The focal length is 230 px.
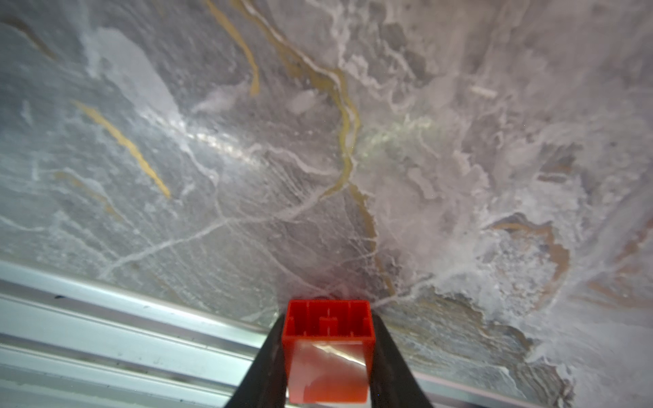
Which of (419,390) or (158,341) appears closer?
(419,390)

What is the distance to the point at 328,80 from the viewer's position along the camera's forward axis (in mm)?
62

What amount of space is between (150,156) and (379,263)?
83mm

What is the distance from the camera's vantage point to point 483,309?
0.328 feet

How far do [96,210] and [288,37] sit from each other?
7.9 centimetres

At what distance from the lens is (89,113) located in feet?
0.205

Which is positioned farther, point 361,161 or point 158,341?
point 158,341

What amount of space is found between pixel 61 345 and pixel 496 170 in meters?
0.184

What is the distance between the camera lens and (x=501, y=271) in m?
0.092

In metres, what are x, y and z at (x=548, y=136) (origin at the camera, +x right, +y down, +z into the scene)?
(0.068, -0.018, 0.071)

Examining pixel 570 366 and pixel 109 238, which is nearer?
pixel 109 238

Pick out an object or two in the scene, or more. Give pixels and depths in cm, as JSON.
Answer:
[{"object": "metal rail", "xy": [105, 339], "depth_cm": 9.9}]

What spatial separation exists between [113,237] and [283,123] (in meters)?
0.070

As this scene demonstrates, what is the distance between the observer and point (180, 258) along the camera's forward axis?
8.3cm

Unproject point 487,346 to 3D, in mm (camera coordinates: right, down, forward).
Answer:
(78, 66, 111)

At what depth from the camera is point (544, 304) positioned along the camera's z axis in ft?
0.330

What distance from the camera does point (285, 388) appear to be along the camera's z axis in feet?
0.278

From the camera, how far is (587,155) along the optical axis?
7.4 centimetres
